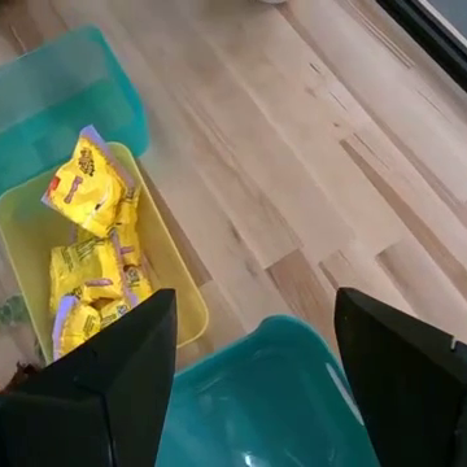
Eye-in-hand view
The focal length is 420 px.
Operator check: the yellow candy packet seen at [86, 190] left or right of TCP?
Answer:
left
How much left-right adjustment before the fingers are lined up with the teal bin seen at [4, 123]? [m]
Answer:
left 0.246 m
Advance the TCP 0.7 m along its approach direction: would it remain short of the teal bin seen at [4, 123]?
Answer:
nope
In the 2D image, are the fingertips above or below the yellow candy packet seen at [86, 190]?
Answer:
below
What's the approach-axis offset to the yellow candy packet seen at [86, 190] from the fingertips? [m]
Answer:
approx. 0.245 m
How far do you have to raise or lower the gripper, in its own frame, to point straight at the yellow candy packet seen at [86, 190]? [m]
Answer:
down 0.033 m
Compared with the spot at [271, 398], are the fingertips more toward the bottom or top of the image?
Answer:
top
